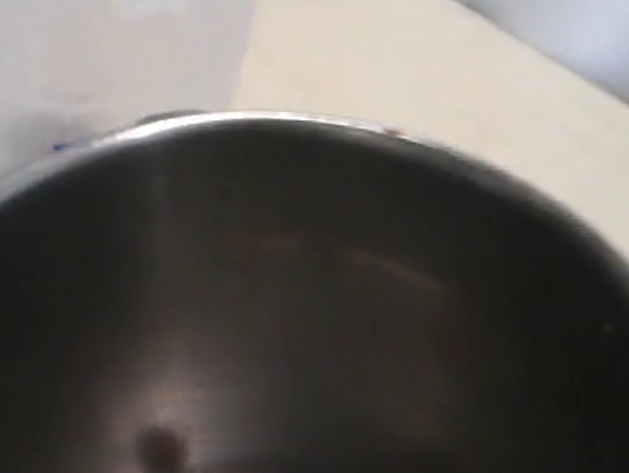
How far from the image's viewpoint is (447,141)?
42.1 cm

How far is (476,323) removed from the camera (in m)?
0.115

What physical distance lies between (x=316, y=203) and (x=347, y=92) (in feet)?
1.061

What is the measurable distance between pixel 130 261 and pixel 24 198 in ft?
0.064

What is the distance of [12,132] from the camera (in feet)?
0.648

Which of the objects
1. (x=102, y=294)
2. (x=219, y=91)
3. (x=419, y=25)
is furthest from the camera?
(x=419, y=25)

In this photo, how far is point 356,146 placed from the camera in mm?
113

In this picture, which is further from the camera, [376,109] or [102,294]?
[376,109]

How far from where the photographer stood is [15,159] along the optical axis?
20.3 cm

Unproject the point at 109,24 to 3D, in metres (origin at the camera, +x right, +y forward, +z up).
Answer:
(-0.043, 0.170, 0.045)

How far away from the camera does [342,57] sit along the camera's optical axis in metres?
0.456

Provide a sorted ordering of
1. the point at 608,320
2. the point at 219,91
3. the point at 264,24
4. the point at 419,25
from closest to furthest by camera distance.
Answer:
the point at 608,320, the point at 219,91, the point at 264,24, the point at 419,25

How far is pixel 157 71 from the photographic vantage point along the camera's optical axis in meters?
0.187

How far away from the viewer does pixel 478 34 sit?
0.502m

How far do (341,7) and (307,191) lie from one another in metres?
0.397

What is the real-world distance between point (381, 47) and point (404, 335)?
369 mm

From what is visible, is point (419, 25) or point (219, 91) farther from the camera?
point (419, 25)

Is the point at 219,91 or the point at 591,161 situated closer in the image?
the point at 219,91

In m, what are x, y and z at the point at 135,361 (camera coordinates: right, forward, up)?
(-0.028, 0.128, -0.020)

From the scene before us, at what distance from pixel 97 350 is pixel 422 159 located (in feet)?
0.184

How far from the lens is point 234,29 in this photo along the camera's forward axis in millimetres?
193

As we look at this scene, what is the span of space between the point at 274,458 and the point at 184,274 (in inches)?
1.41

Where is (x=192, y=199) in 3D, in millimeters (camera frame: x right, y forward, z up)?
(-18, 117, 5)
